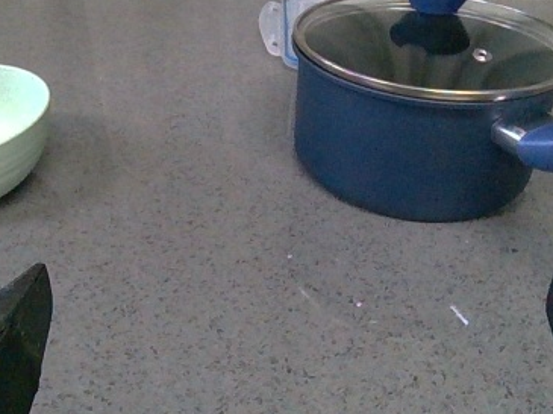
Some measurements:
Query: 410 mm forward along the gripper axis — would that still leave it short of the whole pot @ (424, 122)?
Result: Nope.
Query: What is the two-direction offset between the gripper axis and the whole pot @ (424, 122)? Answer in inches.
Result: Right 4 in, down 3 in.
